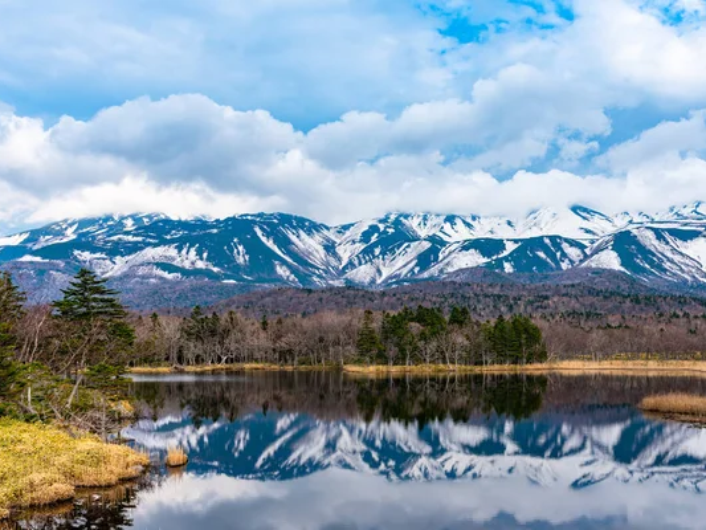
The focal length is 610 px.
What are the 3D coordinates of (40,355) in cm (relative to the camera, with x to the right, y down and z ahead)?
(-3180, 923, 6202)

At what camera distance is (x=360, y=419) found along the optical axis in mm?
71935

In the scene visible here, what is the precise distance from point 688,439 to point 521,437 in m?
15.3

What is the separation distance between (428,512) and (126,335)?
31779 millimetres

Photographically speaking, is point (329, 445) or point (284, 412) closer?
point (329, 445)

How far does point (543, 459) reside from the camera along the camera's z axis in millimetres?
50665

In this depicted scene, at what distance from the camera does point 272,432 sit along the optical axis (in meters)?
62.6

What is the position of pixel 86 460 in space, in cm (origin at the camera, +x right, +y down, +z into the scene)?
(-1638, 1202, 3750)

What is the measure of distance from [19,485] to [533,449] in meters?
40.7

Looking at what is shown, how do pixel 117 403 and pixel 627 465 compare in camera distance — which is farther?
pixel 117 403

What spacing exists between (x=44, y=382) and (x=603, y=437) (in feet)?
172

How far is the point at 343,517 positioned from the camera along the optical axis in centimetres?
3466

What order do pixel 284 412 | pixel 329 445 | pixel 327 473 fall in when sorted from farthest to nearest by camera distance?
pixel 284 412, pixel 329 445, pixel 327 473

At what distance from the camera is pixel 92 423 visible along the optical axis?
51.6 m

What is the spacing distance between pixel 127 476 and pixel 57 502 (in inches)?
256

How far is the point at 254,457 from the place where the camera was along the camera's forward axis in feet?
166

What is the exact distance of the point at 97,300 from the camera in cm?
5065

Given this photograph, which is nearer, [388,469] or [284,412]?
[388,469]

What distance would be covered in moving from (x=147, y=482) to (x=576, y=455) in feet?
116

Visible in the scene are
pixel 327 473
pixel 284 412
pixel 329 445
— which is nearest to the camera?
pixel 327 473

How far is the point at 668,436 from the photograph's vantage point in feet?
193

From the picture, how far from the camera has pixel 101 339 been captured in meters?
53.8

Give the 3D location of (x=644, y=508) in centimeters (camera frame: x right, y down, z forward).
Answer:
(1769, 1475, 3681)
